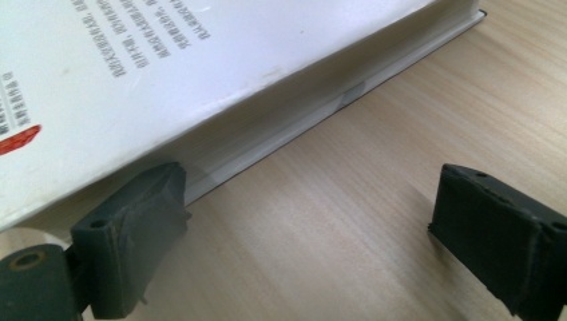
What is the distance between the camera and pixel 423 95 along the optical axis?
0.424ft

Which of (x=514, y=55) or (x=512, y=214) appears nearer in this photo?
(x=512, y=214)

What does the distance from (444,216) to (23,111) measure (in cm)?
11.9

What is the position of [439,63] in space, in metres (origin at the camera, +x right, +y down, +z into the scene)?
(0.075, -0.046, 0.139)

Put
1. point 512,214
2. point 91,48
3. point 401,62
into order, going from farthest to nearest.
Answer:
point 401,62
point 91,48
point 512,214

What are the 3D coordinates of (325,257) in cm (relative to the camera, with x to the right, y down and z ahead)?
(1.4, 3.2, 9.6)

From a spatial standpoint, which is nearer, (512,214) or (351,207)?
(512,214)

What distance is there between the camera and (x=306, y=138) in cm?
11.8

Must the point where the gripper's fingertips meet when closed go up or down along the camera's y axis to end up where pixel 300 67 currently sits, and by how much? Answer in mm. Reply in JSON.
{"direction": "up", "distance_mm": 37}

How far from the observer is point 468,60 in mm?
140

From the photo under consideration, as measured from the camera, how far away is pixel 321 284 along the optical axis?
0.092m

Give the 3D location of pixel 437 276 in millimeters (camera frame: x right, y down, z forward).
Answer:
(50, 38, 94)

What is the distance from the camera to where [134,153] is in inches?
2.84

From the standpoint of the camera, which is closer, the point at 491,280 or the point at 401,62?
the point at 491,280

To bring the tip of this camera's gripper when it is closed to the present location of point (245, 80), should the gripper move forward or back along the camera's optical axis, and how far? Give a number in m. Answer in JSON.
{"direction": "back", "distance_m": 0.020}

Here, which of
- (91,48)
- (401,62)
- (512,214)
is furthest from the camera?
(401,62)

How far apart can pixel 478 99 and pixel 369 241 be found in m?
0.084

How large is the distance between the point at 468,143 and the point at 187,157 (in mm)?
108

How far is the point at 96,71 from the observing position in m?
0.083

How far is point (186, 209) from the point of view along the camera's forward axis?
0.104m

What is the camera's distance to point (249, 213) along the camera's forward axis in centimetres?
10.3

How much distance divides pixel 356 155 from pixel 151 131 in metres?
0.075

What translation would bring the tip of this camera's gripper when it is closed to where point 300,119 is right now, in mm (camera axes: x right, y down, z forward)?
(-2, -23, 8)

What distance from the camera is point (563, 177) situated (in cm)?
11.0

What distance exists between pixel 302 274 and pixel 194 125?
0.058 meters

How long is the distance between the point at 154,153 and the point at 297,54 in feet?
0.185

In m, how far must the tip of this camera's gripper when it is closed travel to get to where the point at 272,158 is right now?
0.015
